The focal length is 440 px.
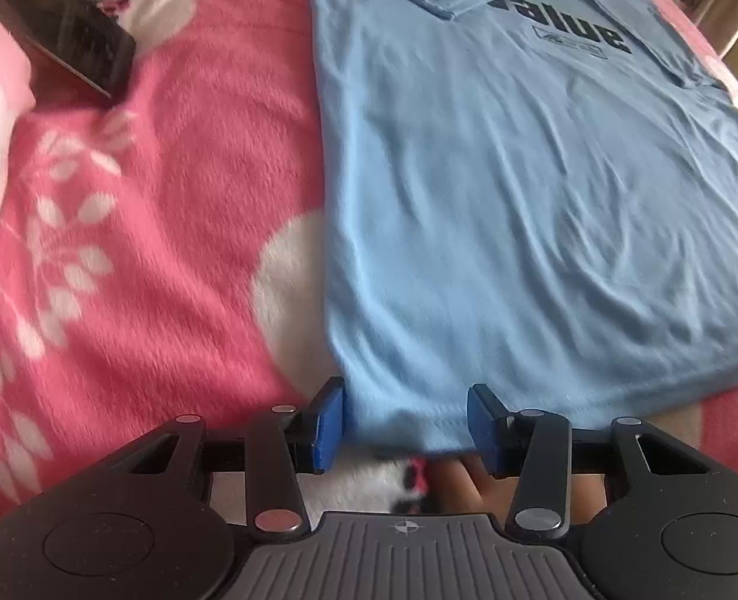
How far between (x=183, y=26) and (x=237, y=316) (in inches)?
8.33

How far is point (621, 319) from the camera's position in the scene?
0.651 ft

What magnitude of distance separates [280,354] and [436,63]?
0.21 meters

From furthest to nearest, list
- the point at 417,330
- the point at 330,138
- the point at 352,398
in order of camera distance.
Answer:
the point at 330,138, the point at 417,330, the point at 352,398

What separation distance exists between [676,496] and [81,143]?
25.7cm

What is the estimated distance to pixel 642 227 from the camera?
0.750ft

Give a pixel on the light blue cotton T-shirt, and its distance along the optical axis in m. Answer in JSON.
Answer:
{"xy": [524, 186], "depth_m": 0.220}

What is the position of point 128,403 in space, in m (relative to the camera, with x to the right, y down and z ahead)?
(-0.085, 0.036, 0.135)

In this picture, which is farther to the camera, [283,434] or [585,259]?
[585,259]

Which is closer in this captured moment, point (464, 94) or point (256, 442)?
point (256, 442)

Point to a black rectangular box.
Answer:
[43,16]

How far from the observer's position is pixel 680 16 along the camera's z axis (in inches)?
19.06

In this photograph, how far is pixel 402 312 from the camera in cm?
17.3

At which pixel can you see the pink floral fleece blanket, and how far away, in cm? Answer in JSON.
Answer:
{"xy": [131, 233], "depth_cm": 16.2}

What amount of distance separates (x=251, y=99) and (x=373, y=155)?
2.89 inches

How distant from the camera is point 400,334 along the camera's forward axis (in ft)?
0.55

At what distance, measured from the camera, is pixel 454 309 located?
18.0 cm

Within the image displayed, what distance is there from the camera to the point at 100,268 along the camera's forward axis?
6.05 inches

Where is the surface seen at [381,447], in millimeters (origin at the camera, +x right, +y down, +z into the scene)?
(4, 52, 149)

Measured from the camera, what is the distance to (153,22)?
23.1cm
